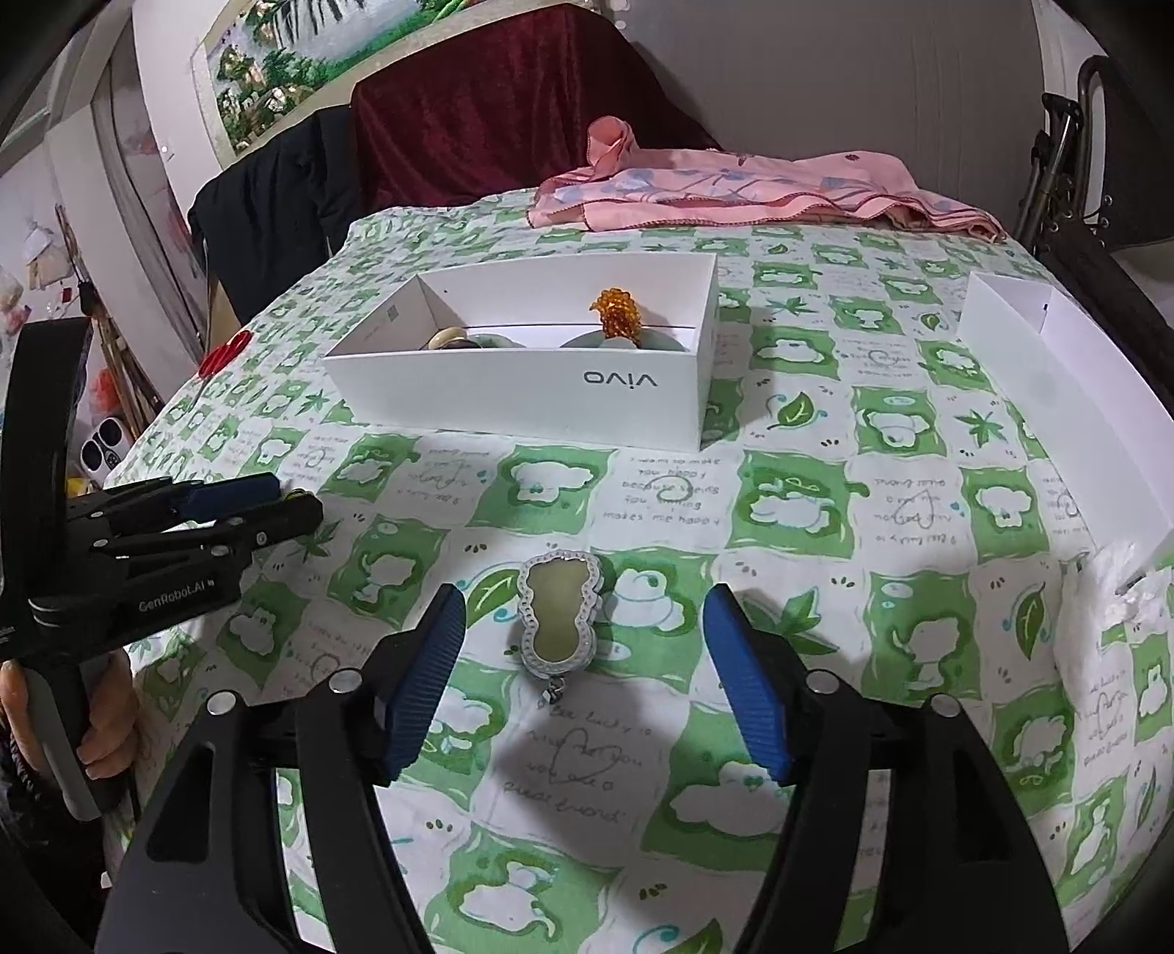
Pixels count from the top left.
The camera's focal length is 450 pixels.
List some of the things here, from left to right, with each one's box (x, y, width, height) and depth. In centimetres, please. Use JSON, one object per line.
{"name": "black garment", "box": [189, 106, 172, 218], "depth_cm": 69.1}
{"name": "red scissors", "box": [192, 329, 62, 78], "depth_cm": 41.0}
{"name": "white vivo box", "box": [324, 252, 394, 200], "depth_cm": 17.1}
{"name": "pink cloth", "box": [528, 116, 477, 125], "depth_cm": 41.8}
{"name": "orange amber figurine", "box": [591, 288, 50, 58], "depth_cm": 20.4}

